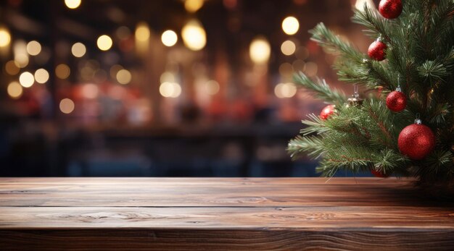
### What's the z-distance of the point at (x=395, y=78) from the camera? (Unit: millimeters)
1140 millimetres.

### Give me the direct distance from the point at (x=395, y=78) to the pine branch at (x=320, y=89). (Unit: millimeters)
165 millimetres.

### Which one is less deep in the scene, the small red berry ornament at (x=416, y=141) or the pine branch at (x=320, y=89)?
The small red berry ornament.

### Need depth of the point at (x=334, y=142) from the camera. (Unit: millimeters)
1157 millimetres.

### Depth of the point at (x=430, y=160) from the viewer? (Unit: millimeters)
1103 millimetres.

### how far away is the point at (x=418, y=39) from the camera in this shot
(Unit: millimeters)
1106 millimetres.

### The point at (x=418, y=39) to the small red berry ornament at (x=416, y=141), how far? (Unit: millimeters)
164 millimetres.

